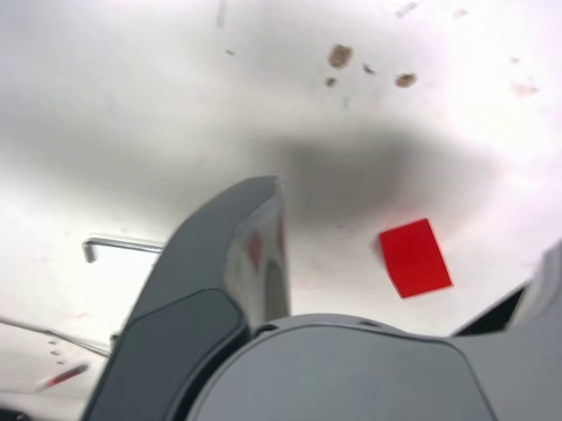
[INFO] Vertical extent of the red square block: 1.5 inches.
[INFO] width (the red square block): 1.5 inches.
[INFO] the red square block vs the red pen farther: The red pen.
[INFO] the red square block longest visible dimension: 2.1 inches.
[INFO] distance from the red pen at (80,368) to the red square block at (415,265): 19.3 inches.
